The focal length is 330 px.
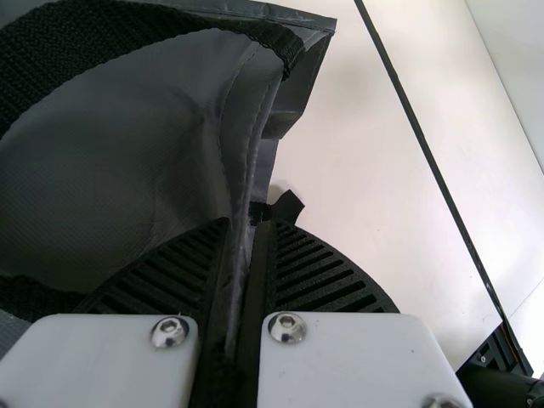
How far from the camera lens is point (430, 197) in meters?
0.475

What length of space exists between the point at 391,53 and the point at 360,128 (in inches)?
6.39

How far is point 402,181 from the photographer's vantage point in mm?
455

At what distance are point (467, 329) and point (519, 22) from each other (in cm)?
55.9

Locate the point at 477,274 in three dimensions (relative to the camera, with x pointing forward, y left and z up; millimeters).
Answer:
(488, -305, -113)

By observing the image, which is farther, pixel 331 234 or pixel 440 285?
pixel 440 285

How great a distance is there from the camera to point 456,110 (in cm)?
55.7

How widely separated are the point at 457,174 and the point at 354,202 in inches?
8.87

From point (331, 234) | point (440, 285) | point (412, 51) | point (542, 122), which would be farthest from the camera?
point (542, 122)

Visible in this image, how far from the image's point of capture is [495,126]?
0.604 meters

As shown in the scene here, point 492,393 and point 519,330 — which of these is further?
point 519,330

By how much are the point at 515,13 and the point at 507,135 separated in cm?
22.3

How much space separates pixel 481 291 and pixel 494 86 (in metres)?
0.402

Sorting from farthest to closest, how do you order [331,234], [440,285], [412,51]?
[412,51] → [440,285] → [331,234]

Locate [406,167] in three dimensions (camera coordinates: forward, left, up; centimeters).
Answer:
(46.5, -18.9, 4.5)

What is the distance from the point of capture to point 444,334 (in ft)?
1.414

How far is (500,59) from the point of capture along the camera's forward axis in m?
0.644

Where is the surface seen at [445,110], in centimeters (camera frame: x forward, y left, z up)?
(54.1, -28.6, 14.4)

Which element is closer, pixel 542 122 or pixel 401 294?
pixel 401 294

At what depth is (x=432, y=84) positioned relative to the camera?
0.539 meters

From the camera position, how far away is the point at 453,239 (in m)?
0.480

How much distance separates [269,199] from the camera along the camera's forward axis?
359mm

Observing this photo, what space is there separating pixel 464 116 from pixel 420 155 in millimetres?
158
